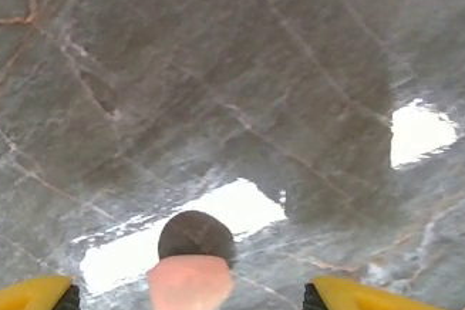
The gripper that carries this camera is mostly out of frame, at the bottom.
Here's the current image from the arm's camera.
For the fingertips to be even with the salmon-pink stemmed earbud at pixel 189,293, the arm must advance 1 cm.
